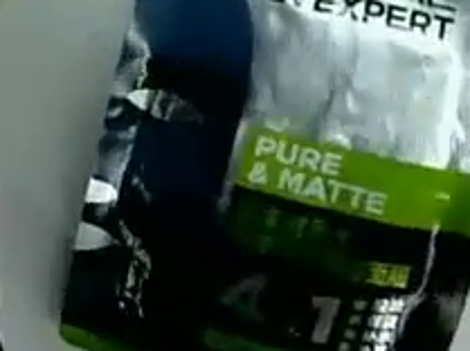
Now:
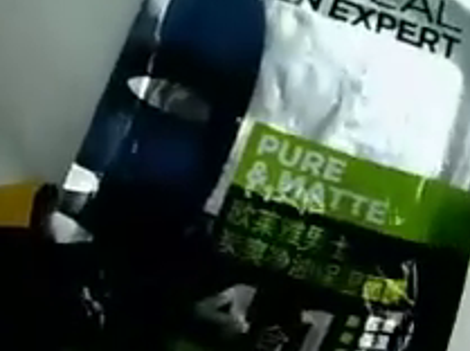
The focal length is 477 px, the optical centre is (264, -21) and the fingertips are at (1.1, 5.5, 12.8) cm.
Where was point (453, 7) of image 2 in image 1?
out of view
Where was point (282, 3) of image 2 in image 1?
[265, 1]
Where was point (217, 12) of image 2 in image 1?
[202, 17]
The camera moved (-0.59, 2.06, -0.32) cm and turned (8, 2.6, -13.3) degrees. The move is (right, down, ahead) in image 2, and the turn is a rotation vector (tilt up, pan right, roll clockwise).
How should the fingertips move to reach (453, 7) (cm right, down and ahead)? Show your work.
Match in image 1: out of view, so can't triangulate
Estimated depth ≈ 13.5 cm
Right of the camera ≈ 5.7 cm
Down from the camera ≈ 0.8 cm
Offset = (right, down, depth) - fingertips = (5.7, 0.8, 13.5) - (1.1, 5.5, 12.8) = (4.6, -4.7, 0.7) cm
Between the fingers? no
